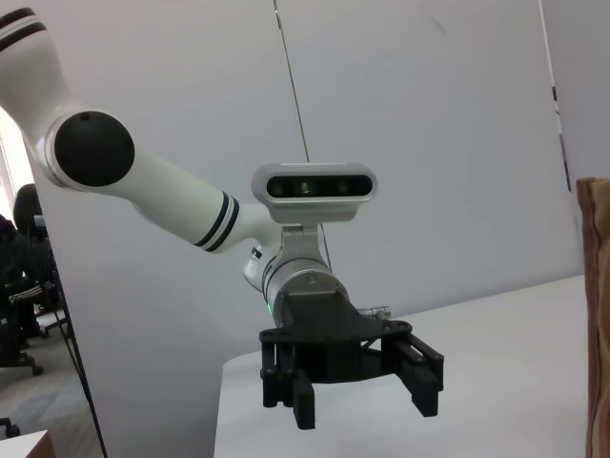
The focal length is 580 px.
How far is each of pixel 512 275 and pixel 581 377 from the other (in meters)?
0.375

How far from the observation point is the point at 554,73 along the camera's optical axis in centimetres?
92.4

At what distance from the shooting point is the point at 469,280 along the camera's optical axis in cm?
93.0

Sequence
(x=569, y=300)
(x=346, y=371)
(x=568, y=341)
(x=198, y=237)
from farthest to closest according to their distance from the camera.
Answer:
(x=569, y=300) → (x=568, y=341) → (x=198, y=237) → (x=346, y=371)

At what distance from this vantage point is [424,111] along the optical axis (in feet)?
2.963

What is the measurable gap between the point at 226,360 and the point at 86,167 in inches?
19.82

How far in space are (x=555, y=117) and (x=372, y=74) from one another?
306mm

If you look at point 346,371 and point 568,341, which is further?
point 568,341

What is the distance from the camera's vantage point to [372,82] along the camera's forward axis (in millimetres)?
885

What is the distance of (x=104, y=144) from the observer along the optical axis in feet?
1.510

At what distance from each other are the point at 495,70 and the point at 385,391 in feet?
1.813

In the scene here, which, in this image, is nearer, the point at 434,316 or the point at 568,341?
the point at 568,341

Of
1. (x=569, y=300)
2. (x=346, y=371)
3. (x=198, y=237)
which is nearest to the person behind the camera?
(x=346, y=371)

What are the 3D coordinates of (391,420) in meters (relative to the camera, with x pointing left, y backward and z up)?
(-0.077, -0.563, -0.184)

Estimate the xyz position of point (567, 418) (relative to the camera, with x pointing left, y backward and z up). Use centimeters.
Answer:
(-22.0, -50.2, -16.2)

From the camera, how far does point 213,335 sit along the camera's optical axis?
34.84 inches

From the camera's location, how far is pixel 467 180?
0.923m

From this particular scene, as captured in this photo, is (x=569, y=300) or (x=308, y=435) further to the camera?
(x=569, y=300)

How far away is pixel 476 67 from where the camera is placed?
35.78 inches

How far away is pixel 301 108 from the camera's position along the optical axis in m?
0.872

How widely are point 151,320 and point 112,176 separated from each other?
0.448m

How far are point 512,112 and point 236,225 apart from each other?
1.840ft

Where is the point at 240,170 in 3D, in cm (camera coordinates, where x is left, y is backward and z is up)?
(10.7, -86.8, 9.0)
